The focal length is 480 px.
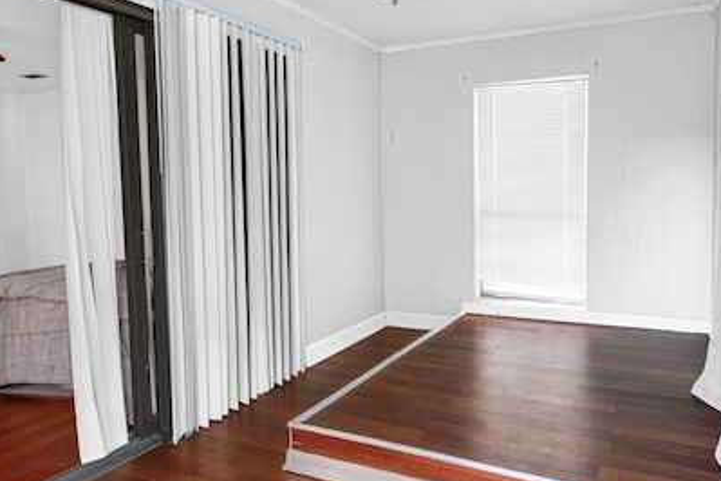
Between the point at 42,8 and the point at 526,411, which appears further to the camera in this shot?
the point at 42,8

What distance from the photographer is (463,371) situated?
10.2 ft

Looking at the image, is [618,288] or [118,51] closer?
[118,51]

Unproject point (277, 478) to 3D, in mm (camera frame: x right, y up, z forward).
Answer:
(-359, -1107, 2417)

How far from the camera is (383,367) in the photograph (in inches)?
128

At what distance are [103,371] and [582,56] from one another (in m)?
3.91

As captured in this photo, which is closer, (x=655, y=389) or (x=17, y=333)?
(x=655, y=389)

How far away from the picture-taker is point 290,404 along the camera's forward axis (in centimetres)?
320

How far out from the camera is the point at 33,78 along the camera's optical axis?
6.15m

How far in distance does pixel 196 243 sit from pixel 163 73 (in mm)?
914

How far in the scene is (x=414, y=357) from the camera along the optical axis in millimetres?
3430

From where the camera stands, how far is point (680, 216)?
11.2 ft

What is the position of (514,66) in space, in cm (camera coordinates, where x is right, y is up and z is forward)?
(136, 153, 399)

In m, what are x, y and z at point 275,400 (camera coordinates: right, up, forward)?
(-0.50, -1.01, 3.28)

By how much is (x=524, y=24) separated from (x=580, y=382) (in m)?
2.83

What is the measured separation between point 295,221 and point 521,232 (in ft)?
6.55

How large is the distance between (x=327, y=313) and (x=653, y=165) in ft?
9.47

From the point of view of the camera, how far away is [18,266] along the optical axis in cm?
696

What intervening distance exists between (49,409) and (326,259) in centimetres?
195

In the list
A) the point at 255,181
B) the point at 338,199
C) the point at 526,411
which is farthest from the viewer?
the point at 338,199

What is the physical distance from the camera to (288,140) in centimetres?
348

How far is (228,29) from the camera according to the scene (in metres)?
3.00

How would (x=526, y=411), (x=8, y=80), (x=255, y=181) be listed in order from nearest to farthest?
(x=526, y=411), (x=255, y=181), (x=8, y=80)
